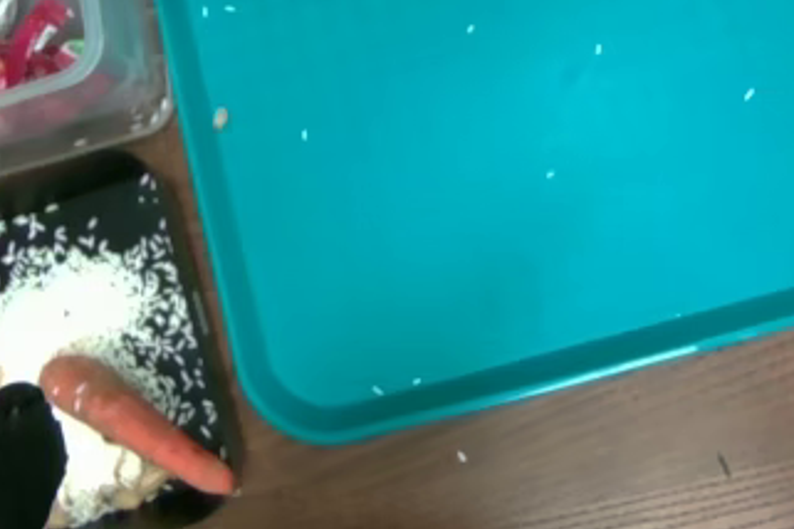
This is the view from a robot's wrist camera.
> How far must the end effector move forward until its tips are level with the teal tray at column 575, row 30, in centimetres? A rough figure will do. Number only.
34
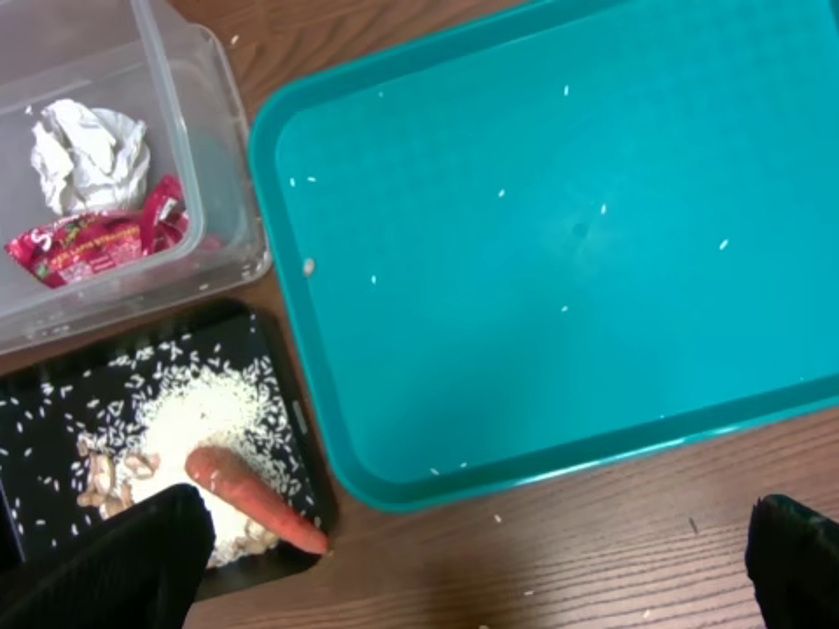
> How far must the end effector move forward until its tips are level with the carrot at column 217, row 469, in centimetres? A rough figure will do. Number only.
22
